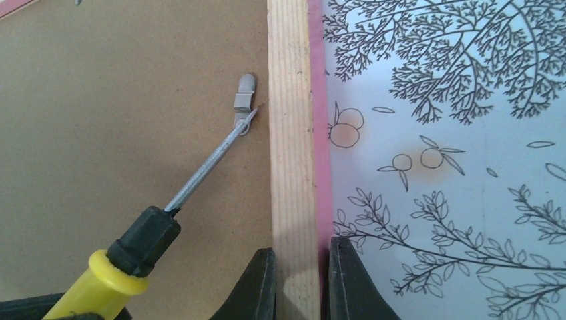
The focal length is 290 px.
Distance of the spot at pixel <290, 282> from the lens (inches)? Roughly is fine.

About 3in.

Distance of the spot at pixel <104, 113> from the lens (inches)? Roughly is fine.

About 6in.

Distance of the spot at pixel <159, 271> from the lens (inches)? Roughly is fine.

About 5in.

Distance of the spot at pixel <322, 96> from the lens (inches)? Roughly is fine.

About 4in.

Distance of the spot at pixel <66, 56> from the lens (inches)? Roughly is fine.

About 6in.

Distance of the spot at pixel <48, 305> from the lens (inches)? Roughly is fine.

About 3in.

